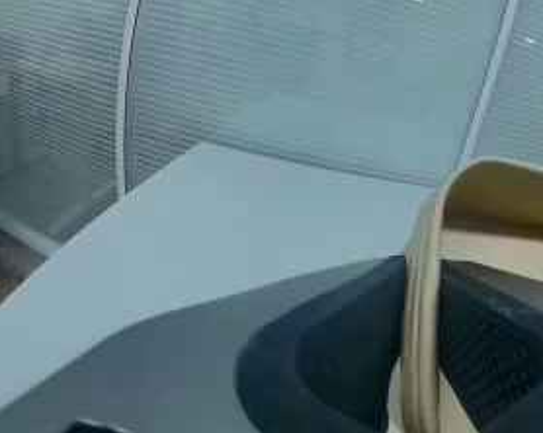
The spot at pixel <528, 149> and the spot at pixel <243, 242>: which one is nearer to the camera? Tell me briefly.
Answer:
The spot at pixel <243, 242>, I think.
the depth at the spot at pixel <276, 160>? Tell me briefly.
Answer:
Roughly 86.7 cm from the viewpoint.
The spot at pixel <327, 176> vs the spot at pixel <231, 266>, which is nearer the lens? Tell me briefly.
Answer:
Looks like the spot at pixel <231, 266>.
Out of the spot at pixel <307, 242> and the spot at pixel <436, 108>, which is closer in? Tell me briefly.
Answer:
That would be the spot at pixel <307, 242>.
If you stretched a string from the spot at pixel <307, 242> straight to the spot at pixel <327, 176>, how long would it be? Tell me briefly.
Answer:
Roughly 29.9 cm in a straight line.
